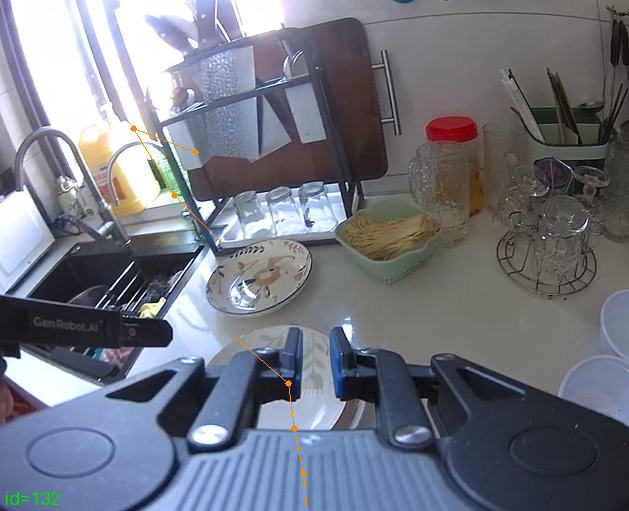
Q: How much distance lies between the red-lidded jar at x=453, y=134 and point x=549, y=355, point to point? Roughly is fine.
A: 37 cm
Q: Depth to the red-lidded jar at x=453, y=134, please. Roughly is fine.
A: 50 cm
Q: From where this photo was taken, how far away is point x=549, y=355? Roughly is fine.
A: 33 cm
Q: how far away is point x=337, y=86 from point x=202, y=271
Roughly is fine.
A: 43 cm
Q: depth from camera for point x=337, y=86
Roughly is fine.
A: 54 cm
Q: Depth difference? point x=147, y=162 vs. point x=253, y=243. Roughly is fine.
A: 27 cm
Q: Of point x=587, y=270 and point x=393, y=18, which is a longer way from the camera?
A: point x=393, y=18
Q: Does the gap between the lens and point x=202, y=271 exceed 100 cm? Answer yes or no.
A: no
